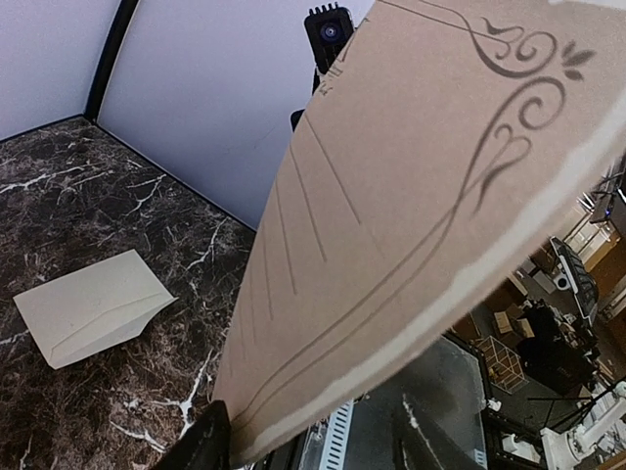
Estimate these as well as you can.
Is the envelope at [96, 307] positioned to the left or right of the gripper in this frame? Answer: Left, I think.
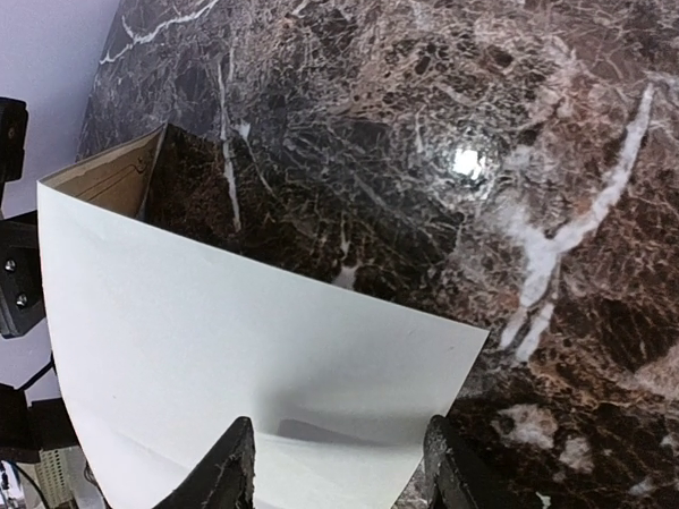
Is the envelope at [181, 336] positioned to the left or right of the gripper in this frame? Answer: Left, I think.
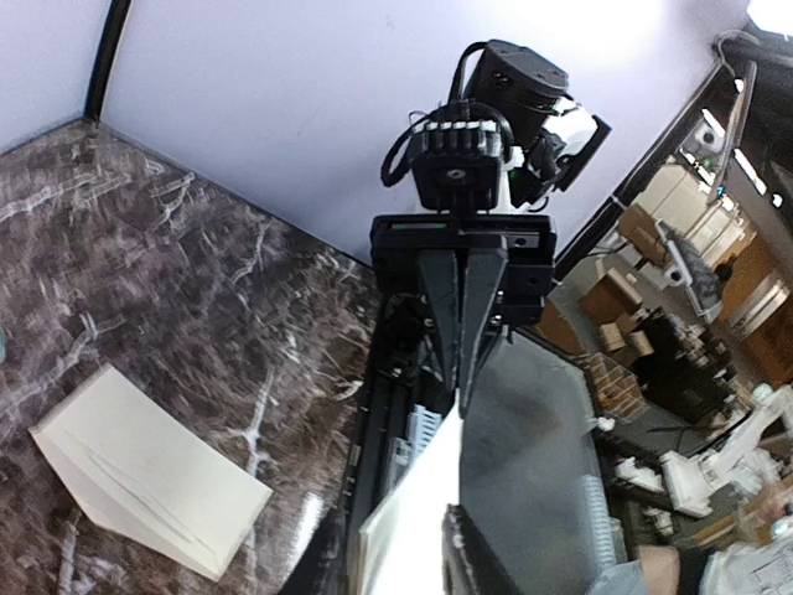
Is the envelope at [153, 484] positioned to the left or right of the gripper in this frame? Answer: Left, I think.
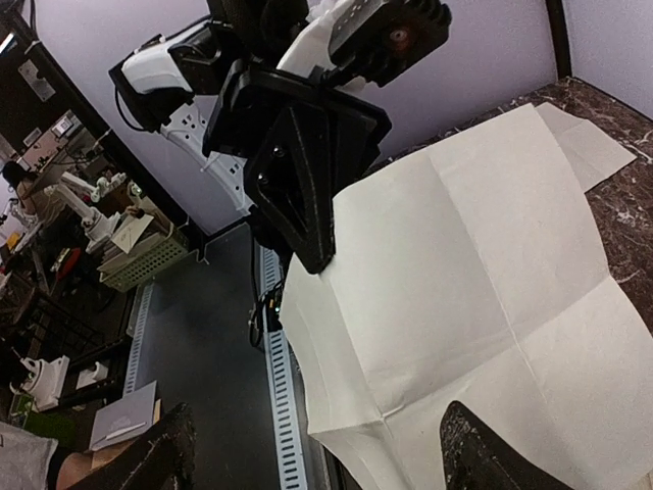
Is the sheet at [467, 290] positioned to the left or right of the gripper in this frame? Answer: Right, I think.
